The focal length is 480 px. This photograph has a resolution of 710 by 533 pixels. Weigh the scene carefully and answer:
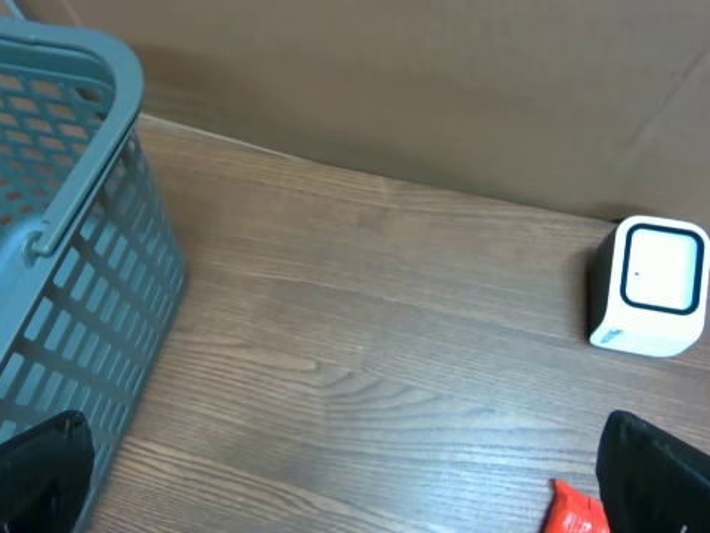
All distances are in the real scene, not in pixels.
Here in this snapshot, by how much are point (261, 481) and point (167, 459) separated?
97 mm

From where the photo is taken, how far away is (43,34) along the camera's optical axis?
0.333 metres

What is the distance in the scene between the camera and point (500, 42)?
43.4cm

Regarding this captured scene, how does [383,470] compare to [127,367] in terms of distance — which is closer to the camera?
[127,367]

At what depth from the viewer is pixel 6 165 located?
0.488 metres

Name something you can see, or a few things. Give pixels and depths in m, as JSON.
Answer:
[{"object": "scanner", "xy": [651, 285], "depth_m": 0.478}]

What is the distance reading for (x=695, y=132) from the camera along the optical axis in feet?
1.502

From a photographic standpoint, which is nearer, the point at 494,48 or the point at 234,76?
the point at 494,48

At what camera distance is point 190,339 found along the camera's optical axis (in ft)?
1.735

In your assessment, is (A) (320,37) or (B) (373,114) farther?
(B) (373,114)

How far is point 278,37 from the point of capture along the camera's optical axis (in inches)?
19.74

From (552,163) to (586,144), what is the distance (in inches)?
1.70

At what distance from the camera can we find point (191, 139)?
66.0 cm

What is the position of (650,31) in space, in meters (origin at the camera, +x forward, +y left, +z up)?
(0.389, -0.236, 0.188)

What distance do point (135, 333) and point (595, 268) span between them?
49.1cm

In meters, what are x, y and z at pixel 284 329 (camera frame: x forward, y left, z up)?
(0.535, 0.079, -0.070)

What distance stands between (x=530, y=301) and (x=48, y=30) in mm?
516

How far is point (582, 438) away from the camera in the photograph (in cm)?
48.5
